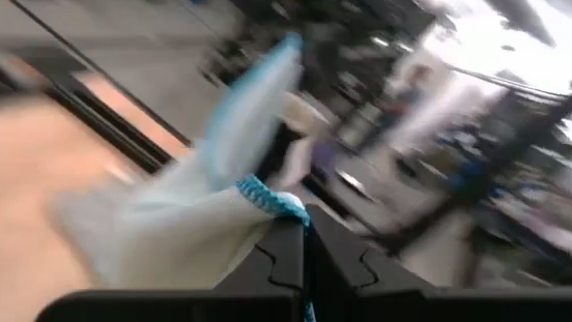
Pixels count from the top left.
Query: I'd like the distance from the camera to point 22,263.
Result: 0.389 m.
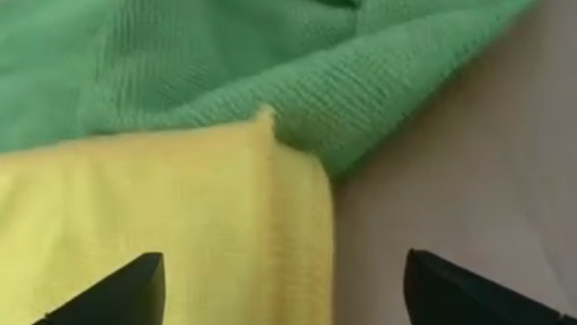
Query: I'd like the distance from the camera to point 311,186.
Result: 0.127 m.
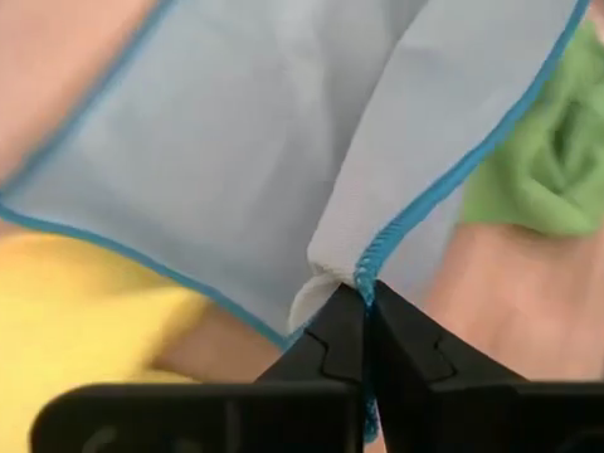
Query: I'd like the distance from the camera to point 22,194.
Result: 0.199 m.
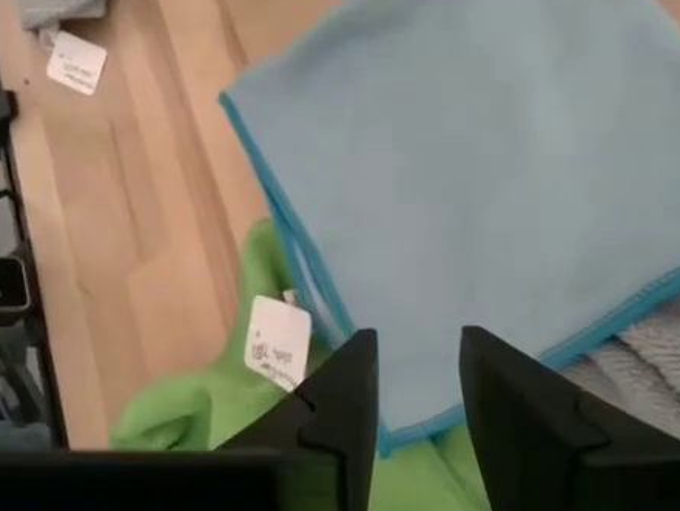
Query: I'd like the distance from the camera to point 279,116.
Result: 0.265 m.
